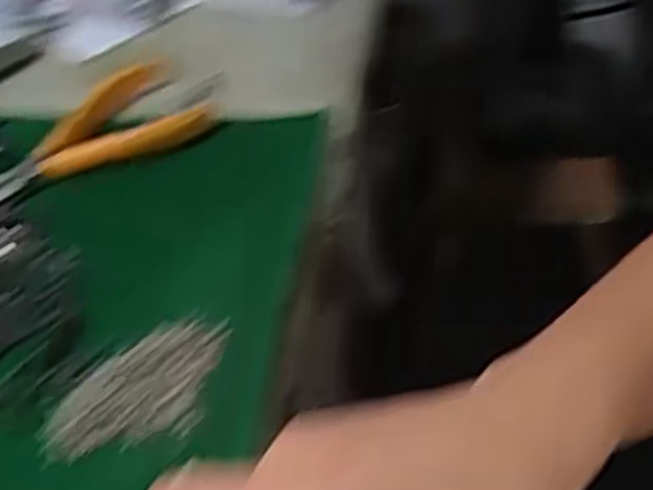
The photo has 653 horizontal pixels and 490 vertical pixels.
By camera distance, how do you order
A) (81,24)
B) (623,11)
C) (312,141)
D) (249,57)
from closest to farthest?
(312,141)
(249,57)
(81,24)
(623,11)

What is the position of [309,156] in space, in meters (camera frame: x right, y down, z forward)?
(-0.010, -0.053, 0.509)

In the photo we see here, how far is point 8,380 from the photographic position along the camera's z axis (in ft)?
1.209

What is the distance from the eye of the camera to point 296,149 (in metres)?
0.510

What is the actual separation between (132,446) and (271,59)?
309 mm

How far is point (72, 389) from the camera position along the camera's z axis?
365 mm

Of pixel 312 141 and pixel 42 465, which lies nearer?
pixel 42 465

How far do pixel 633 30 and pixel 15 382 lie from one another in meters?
0.912

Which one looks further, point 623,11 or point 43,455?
point 623,11

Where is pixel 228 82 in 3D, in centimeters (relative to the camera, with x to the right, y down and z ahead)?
(-6.4, -10.7, 55.6)

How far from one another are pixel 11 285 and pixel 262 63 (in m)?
0.236

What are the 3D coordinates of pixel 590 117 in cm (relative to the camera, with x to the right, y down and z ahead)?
(35.7, -17.2, 112.8)

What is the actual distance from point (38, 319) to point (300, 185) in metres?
0.182

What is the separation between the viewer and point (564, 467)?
260 millimetres

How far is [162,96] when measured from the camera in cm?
55.1

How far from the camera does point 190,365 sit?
1.200 feet

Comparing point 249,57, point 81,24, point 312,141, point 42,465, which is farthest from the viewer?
point 81,24

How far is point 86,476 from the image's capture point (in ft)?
1.103

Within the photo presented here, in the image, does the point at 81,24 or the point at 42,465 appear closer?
the point at 42,465

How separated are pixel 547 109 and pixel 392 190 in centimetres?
23.2

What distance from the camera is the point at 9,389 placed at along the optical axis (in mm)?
366

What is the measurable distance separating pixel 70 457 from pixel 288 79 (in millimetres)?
306

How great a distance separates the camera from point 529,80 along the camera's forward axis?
1153 mm
